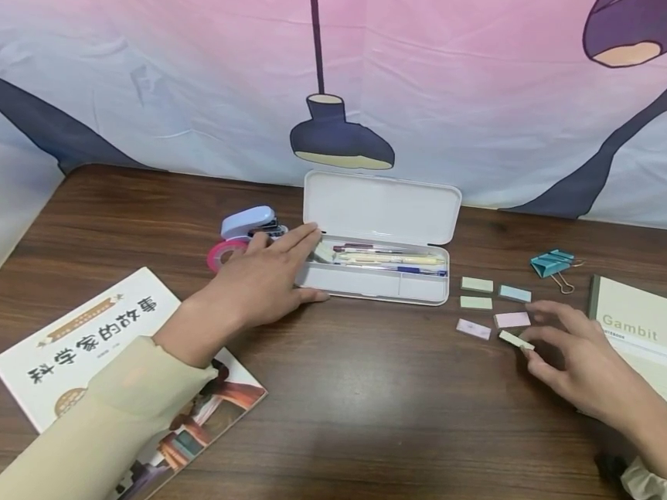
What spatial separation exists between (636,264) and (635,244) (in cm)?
4.1

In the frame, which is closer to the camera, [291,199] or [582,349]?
[582,349]

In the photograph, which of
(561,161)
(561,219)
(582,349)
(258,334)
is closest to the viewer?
(582,349)

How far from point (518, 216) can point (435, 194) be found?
0.174m

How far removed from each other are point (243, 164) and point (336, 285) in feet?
0.707

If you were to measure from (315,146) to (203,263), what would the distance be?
22.3cm

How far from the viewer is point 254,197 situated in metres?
0.555

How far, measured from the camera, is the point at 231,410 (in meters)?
0.400

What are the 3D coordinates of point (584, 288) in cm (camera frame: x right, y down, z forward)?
(34.8, 5.9, 45.5)

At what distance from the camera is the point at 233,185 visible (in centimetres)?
56.9

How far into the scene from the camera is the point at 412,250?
0.489m

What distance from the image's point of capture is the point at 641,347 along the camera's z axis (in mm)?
407

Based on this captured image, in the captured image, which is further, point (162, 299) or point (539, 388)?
point (162, 299)

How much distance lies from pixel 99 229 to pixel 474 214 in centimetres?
51.8

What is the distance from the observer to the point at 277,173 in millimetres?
514

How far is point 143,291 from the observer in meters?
0.472

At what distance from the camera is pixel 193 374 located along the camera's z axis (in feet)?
1.075

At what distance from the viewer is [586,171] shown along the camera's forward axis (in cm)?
38.1

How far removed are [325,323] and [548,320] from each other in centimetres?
27.3

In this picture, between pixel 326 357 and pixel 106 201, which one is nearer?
pixel 326 357

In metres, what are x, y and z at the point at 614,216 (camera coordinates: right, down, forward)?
(0.413, -0.056, 0.475)

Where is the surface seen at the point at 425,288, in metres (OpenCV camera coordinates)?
(0.120, 0.056, 0.460)

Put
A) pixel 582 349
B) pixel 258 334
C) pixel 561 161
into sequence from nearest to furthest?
pixel 582 349 < pixel 561 161 < pixel 258 334
